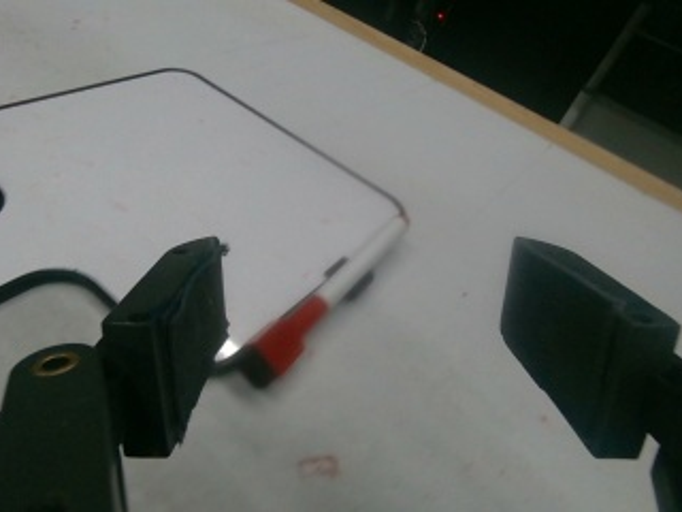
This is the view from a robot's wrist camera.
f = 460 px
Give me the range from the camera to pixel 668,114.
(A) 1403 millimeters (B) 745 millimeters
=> A
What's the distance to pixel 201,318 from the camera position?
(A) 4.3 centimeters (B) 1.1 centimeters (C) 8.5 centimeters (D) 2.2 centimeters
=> C
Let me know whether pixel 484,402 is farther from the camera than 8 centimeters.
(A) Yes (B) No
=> A
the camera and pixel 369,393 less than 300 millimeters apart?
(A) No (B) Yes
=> B
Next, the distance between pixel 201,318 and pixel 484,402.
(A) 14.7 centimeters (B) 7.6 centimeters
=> A
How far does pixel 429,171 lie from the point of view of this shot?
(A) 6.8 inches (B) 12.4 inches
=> B
